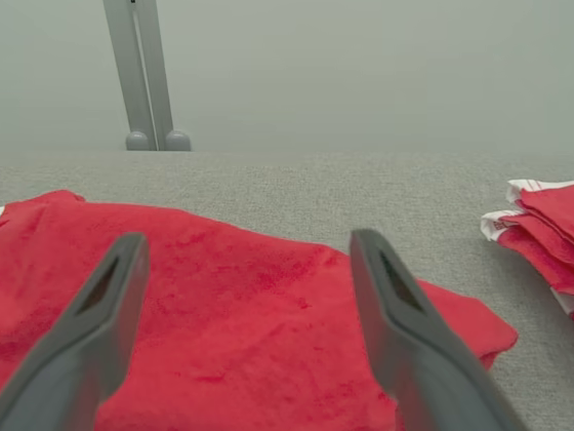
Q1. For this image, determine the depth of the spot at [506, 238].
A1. 0.315 m.

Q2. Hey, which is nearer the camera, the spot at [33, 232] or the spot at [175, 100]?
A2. The spot at [33, 232].

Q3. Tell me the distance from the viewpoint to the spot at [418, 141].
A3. 0.825 m.

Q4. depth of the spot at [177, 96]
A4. 0.789 m.

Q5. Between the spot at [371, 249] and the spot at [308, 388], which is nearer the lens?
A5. The spot at [371, 249].

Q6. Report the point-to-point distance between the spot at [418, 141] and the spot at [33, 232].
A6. 0.699 m.

